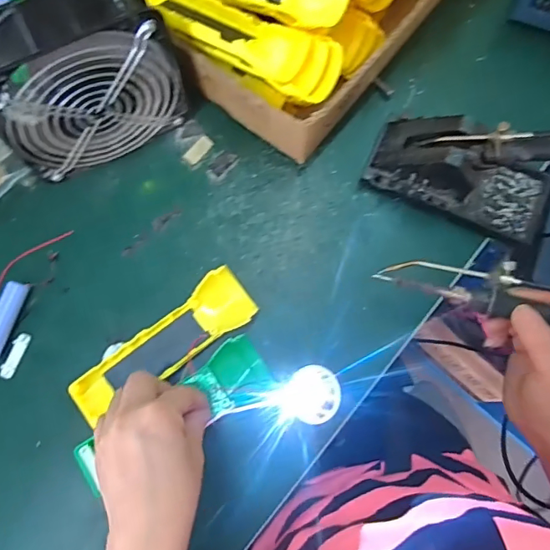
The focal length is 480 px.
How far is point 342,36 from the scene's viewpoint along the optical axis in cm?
44.5

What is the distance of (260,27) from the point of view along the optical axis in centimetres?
39.1

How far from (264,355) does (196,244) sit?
0.12 metres

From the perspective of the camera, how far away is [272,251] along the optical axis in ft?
1.45

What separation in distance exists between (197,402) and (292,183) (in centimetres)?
22.3

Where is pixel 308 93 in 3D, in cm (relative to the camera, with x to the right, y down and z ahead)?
(2.7, -15.1, 39.8)

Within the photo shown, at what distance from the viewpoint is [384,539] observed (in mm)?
285

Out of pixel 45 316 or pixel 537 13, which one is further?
pixel 537 13

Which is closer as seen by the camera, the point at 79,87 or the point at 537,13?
the point at 79,87

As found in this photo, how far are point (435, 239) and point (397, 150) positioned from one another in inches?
3.50

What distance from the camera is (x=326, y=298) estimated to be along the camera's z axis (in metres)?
0.43

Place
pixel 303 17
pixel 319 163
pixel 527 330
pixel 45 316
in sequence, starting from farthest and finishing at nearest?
pixel 319 163 → pixel 45 316 → pixel 303 17 → pixel 527 330

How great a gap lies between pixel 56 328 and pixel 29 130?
169mm

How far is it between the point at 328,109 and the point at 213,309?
195 millimetres

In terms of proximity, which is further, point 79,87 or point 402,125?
point 402,125

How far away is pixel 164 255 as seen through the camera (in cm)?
44.2

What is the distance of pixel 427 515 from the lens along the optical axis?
0.29m

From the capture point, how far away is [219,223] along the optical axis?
1.471 ft

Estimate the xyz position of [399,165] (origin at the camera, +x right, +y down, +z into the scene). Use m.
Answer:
(0.109, -0.097, 0.425)

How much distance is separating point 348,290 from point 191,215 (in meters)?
0.16

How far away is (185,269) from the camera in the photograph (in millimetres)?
439

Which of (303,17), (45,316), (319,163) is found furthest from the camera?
(319,163)

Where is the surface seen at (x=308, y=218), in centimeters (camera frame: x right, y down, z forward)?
(3.1, -5.3, 45.1)
